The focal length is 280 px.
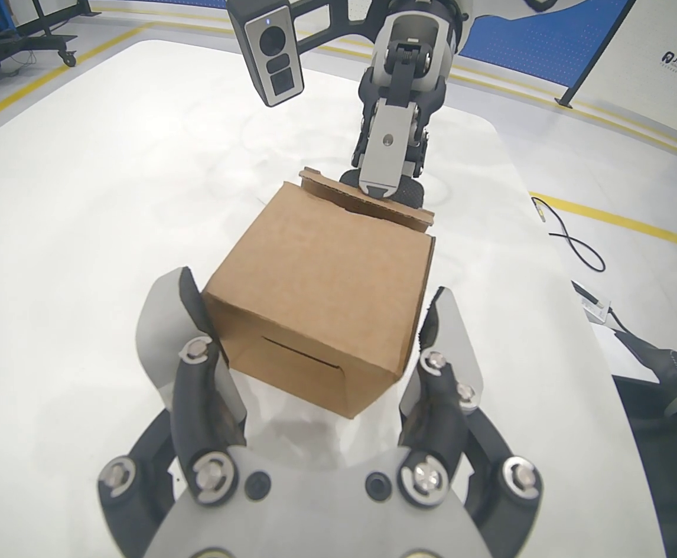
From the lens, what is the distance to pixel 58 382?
0.13 meters

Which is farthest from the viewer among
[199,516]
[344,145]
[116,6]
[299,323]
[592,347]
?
[116,6]

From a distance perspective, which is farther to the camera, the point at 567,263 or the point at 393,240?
the point at 567,263

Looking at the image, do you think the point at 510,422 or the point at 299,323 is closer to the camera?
the point at 299,323

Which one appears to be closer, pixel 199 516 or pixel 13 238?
pixel 199 516

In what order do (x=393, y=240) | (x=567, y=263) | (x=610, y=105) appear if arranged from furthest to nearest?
(x=610, y=105) > (x=567, y=263) > (x=393, y=240)

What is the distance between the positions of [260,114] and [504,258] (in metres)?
0.32

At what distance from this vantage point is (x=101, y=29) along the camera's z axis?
2.08 meters

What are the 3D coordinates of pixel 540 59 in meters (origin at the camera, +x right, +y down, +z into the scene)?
(1.763, -1.905, 2.423)

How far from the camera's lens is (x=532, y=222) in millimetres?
319

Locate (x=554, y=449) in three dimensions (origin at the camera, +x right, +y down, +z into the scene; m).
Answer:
(0.134, 0.105, 0.170)

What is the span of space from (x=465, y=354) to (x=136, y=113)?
15.60 inches

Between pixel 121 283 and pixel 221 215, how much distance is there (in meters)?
0.09

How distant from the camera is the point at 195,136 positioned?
29.1 centimetres

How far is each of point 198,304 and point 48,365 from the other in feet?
0.41

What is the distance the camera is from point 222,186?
252 millimetres

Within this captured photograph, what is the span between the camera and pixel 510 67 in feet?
8.28

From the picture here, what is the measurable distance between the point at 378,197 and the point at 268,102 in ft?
0.43

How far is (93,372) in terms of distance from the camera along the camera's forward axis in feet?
0.46

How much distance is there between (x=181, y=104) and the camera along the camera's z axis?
323mm

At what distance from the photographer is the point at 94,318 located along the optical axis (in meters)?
0.16

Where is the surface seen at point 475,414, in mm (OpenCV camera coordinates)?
(42, 41, 86)

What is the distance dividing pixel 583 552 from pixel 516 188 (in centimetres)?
35.2
